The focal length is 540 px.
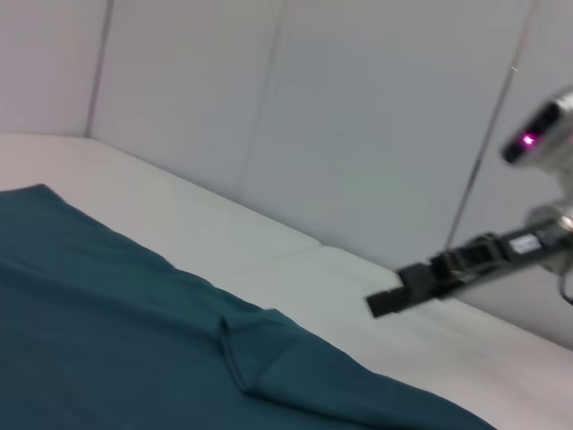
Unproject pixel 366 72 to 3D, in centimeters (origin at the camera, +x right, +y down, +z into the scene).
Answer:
(13.5, -23.0, 86.1)

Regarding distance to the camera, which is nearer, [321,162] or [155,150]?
[321,162]

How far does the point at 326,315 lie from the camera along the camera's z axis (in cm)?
61.4

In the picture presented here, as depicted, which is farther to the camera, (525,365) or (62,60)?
(62,60)

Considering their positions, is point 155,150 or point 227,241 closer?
point 227,241

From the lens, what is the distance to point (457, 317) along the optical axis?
740mm

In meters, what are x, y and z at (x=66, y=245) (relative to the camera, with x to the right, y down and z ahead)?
(-0.231, 0.029, 0.593)

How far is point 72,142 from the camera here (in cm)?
106.7

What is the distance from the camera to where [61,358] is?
0.40 m

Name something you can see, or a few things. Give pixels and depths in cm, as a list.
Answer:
- shirt (107,340): 43.6 cm

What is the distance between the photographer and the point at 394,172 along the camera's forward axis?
33.72 inches

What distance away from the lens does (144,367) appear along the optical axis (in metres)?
0.41

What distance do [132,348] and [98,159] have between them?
64.3 centimetres

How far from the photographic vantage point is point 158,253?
2.039 feet

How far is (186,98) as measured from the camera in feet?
3.39

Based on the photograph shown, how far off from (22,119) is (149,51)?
0.27m

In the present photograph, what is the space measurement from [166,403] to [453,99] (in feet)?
2.02

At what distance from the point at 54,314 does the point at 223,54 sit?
2.153ft
